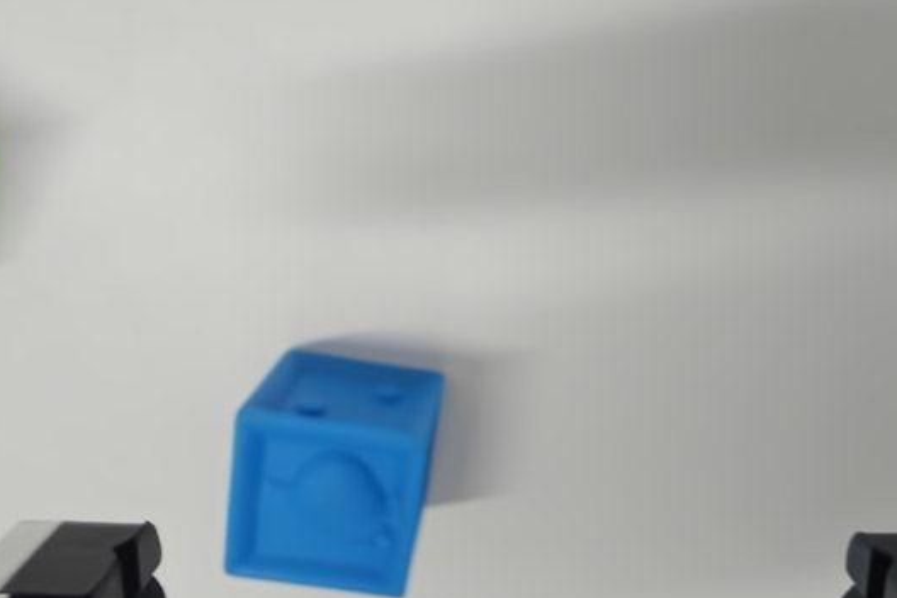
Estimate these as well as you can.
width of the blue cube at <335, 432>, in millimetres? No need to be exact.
Measured across, the blue cube at <335, 432> comes to 55 millimeters.
